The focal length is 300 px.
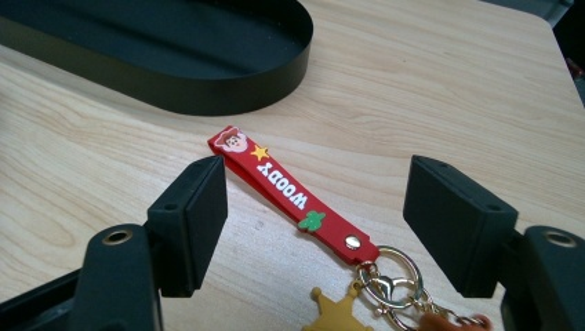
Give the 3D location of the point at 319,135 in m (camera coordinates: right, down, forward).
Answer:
(0.018, -0.019, 0.198)

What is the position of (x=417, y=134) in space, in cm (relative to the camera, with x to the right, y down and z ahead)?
(8.8, -2.2, 21.0)

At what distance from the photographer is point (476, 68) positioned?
0.279 metres

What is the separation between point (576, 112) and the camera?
25.0cm

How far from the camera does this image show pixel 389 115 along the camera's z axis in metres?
0.220

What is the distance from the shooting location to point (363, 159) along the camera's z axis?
0.622 feet

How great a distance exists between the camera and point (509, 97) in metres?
0.254

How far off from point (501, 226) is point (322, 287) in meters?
0.088

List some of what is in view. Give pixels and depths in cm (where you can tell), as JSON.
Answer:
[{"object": "black tray", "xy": [207, 88], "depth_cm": 18.1}, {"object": "yellow star charm", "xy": [338, 313], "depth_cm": 12.9}, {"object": "gold-coloured ring", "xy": [393, 275]}, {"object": "red key strap", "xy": [293, 197], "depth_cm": 15.6}]

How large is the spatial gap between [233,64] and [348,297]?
186mm

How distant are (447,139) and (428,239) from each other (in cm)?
14.5

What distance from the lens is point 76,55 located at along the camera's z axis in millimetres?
194

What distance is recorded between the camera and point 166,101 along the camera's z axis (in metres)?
0.191

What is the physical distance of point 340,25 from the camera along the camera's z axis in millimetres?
302

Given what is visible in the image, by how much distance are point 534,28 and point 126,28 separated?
0.443 metres

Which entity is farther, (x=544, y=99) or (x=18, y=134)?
(x=544, y=99)

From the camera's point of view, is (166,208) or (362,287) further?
(362,287)

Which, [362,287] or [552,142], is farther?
[552,142]
